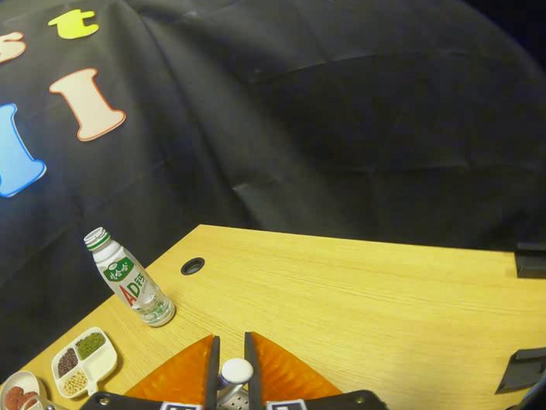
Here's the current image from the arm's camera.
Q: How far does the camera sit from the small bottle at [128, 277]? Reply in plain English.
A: Its depth is about 0.293 metres.
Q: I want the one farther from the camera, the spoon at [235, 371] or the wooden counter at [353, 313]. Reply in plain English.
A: The wooden counter sits farther back.
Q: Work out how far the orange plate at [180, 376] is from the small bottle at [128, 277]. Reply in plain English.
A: I get 0.271 metres.
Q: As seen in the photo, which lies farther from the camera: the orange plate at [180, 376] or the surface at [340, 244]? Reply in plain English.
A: It would be the surface at [340, 244].
